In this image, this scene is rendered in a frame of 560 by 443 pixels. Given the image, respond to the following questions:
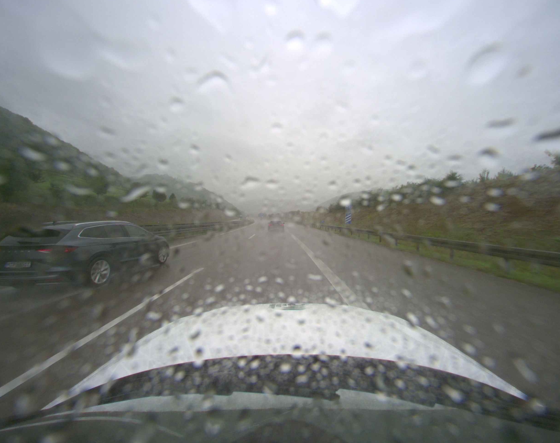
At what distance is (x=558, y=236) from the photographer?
798 centimetres

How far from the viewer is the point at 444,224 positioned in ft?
48.5

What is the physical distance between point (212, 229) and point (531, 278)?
99.9 ft

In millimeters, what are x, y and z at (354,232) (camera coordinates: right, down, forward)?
(8375, 1252, 24733)

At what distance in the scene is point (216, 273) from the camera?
648 cm

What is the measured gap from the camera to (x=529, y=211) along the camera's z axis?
34.5ft

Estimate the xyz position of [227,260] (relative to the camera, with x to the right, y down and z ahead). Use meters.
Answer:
(-2.00, 1.45, 8.58)

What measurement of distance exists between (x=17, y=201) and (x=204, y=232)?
2961 cm

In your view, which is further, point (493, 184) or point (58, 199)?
point (58, 199)

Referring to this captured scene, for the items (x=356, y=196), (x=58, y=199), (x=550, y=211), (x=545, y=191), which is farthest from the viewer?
(x=58, y=199)

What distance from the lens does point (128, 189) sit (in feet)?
208

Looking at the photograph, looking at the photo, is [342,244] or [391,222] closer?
[391,222]

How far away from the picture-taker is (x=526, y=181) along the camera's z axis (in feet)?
45.4

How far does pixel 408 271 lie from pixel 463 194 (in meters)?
17.0

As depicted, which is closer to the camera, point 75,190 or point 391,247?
point 391,247

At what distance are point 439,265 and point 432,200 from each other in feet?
59.5

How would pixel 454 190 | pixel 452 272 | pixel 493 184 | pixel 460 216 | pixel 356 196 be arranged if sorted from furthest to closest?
1. pixel 356 196
2. pixel 454 190
3. pixel 493 184
4. pixel 460 216
5. pixel 452 272

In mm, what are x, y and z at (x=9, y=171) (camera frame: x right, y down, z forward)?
(-35702, -6489, 29939)

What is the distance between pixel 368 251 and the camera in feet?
78.8

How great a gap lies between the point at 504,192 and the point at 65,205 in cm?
5872

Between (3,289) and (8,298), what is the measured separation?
0.56 ft

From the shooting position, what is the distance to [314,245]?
3605 centimetres

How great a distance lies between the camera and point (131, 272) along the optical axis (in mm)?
6669
